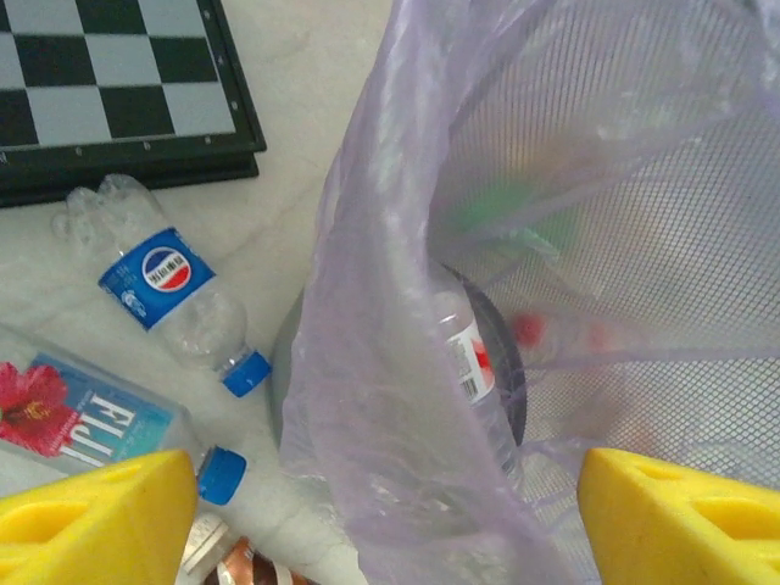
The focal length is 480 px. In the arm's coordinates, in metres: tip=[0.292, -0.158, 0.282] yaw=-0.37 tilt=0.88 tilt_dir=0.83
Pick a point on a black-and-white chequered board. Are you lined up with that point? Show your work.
Black-and-white chequered board: pixel (123, 85)
Where the gripper would land if it went straight down: (238, 470)
Offset right in the image ≈ -0.100 m
Offset up in the image ≈ 0.243 m
Image right, in the arm's axes = (cos(yaw), sin(yaw)) = (cos(-0.37), sin(-0.37)) = (0.932, -0.362)
Image up, in the arm's axes = (-sin(yaw), cos(yaw)) = (0.362, 0.932)
Move = offset right * image right + offset up * image up = -0.100 * (0.932, -0.362) + 0.243 * (0.362, 0.932) = (-0.005, 0.263) m
Goal = tip + move = (0.292, -0.158) + (-0.005, 0.263) = (0.287, 0.105) m
Distance to move = sqrt((-0.005)^2 + 0.263^2) = 0.263 m
Lined up (within 0.02 m)? 0.263 >= 0.02, so no
